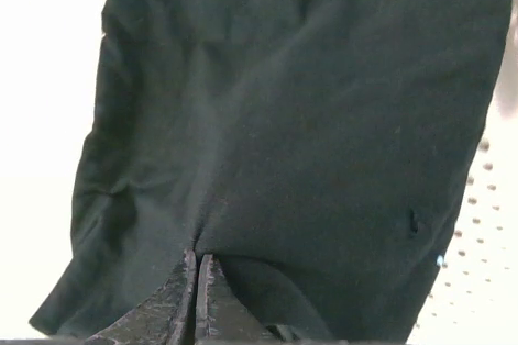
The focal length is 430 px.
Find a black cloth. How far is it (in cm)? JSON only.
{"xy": [293, 97], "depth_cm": 22.0}
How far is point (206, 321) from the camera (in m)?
0.09
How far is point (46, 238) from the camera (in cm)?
39.0
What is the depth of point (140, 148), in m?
0.28
